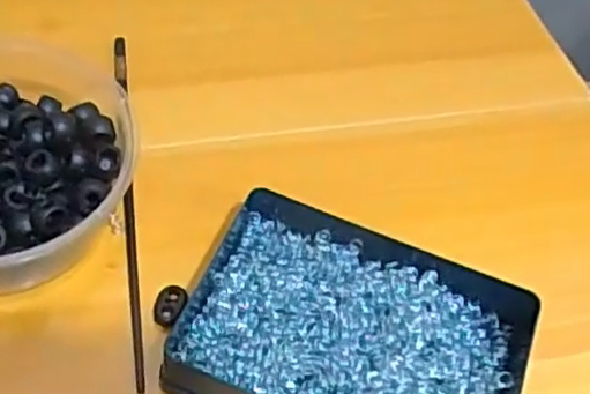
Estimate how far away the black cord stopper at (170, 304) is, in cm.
37.1
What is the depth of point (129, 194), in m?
0.41
